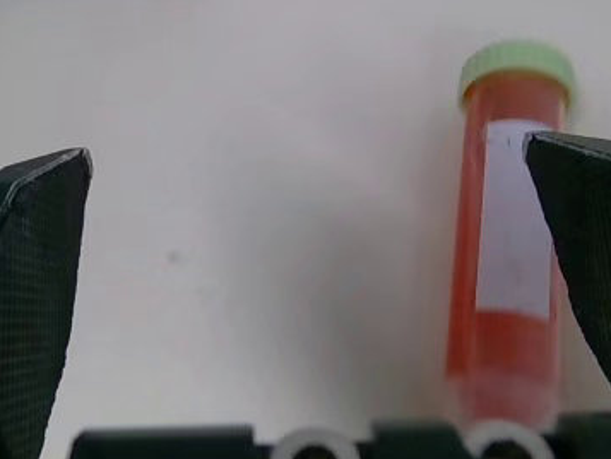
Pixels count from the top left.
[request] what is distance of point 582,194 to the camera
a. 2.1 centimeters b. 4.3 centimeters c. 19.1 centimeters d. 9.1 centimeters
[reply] d
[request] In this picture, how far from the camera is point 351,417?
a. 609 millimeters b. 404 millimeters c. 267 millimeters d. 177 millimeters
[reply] d
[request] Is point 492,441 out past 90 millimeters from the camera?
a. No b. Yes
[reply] a
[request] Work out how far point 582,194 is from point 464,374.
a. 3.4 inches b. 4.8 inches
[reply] a
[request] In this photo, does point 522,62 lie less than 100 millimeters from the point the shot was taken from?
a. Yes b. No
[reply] b
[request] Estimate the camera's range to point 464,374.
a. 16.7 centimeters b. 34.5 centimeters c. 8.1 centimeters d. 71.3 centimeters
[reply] a
